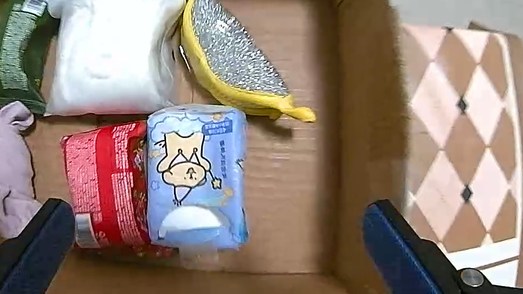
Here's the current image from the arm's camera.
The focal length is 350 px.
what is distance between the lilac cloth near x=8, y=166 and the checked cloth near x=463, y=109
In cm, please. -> 40.4
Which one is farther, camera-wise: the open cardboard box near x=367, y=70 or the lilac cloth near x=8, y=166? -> lilac cloth
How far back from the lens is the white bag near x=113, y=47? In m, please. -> 0.239
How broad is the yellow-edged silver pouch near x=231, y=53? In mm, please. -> 50
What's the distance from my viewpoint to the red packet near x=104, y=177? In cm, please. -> 23.9
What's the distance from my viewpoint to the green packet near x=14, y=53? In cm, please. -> 24.8
